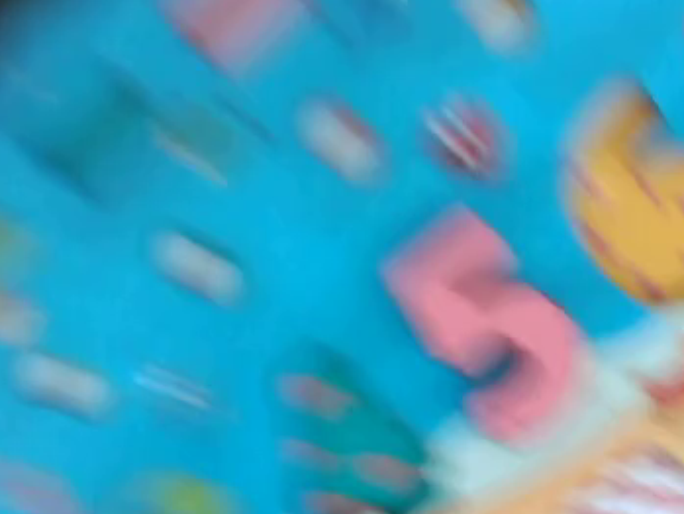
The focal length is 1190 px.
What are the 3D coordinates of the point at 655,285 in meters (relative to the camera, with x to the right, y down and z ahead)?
(0.066, 0.006, 0.248)

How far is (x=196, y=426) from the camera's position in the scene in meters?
0.265

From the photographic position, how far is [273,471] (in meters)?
0.261

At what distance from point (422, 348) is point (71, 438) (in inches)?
3.22

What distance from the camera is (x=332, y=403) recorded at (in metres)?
0.260

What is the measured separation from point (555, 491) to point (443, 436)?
0.026 metres

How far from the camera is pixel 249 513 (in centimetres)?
26.2

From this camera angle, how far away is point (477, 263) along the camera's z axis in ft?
0.837

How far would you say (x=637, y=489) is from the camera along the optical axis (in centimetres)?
24.8

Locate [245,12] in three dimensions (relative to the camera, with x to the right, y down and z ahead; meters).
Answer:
(-0.021, -0.054, 0.269)

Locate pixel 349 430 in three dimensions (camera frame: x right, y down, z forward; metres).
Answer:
(0.002, 0.038, 0.259)

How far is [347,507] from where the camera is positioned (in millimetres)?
258

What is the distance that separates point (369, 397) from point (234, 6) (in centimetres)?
9.2

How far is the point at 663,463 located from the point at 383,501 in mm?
60

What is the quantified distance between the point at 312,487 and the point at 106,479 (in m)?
0.047

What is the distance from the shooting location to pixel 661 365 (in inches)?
9.74

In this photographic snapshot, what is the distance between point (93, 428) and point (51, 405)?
11mm

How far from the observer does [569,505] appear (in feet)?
0.821
